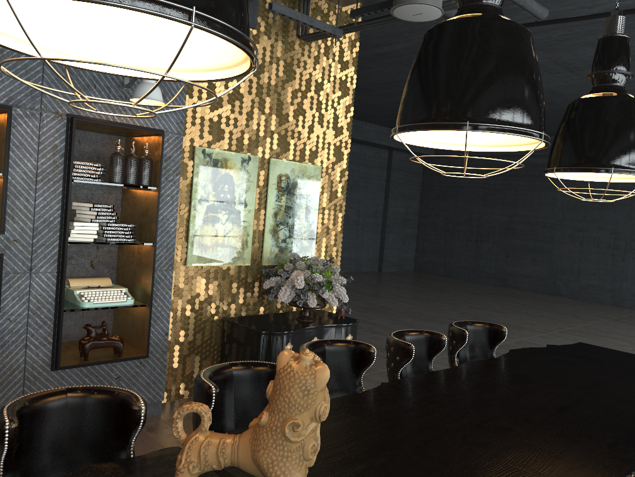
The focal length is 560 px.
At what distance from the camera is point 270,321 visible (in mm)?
5361

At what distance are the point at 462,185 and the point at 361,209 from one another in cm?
335

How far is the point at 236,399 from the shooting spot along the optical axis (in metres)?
2.59

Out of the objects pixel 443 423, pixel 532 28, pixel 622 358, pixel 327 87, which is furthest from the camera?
pixel 532 28

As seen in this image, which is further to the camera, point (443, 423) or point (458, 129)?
point (443, 423)

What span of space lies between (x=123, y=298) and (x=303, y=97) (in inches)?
109

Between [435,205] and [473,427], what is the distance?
52.3 feet

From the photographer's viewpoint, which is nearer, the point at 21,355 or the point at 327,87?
the point at 21,355

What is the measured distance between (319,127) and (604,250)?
11245 millimetres

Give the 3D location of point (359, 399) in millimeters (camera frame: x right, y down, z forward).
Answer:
(211, 803, 2787)

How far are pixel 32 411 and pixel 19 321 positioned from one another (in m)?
2.15

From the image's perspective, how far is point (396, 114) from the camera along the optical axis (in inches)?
547

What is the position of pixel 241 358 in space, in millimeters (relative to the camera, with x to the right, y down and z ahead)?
(-698, 1094, 5108)

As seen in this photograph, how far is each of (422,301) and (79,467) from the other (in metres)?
10.6

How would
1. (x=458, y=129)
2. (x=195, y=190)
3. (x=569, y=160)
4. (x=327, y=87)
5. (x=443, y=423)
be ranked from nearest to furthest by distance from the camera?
(x=458, y=129) < (x=443, y=423) < (x=569, y=160) < (x=195, y=190) < (x=327, y=87)

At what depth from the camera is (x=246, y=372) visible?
8.61 ft

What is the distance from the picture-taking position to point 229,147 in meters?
5.22

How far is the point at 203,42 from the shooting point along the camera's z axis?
146cm

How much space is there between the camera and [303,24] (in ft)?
14.0

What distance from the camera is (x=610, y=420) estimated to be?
9.20 ft

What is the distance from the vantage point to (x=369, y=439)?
2313 millimetres

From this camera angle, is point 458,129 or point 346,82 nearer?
point 458,129

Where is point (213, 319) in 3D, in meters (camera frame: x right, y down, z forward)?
(-0.98, 0.76, 5.29)
